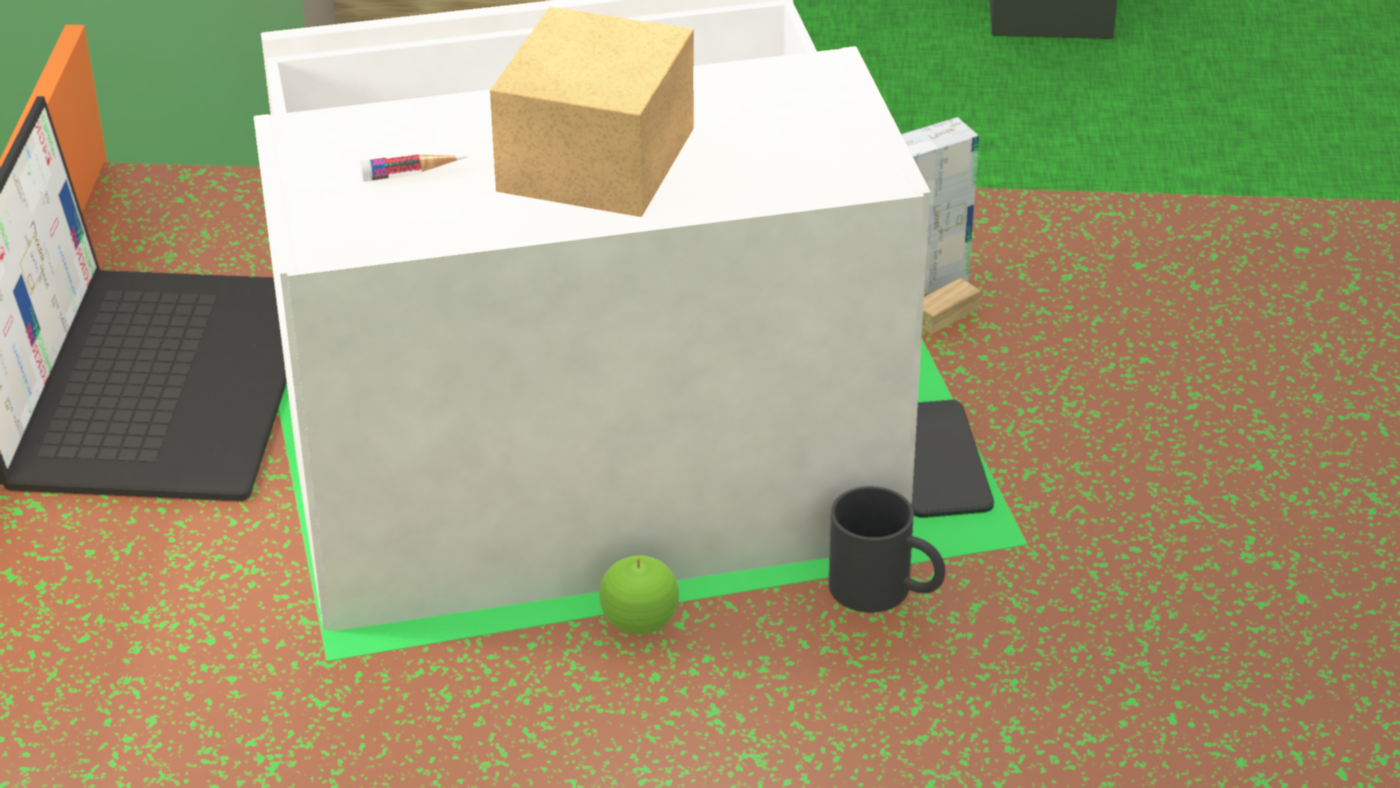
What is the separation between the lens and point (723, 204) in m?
2.154

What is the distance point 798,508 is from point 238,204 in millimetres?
813

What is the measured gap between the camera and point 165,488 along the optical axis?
96.26 inches

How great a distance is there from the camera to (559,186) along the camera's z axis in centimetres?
214.4

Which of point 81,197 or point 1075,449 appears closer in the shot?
point 1075,449

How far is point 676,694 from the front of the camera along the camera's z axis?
2249mm

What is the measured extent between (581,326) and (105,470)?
554mm

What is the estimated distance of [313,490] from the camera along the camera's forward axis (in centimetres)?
221.7

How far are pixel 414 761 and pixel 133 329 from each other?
26.02 inches

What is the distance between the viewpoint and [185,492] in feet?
8.017

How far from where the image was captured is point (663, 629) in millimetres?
2311

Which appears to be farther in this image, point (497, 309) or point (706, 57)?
point (706, 57)

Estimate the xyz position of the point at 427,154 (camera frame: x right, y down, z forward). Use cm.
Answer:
(-22.2, -19.5, 218.5)

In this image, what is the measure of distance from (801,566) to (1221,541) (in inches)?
14.91

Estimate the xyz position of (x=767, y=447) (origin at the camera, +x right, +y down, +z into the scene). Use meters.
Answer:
(0.058, 0.046, 2.289)

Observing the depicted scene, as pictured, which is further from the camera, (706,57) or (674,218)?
(706,57)

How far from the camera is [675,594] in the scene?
2.285m
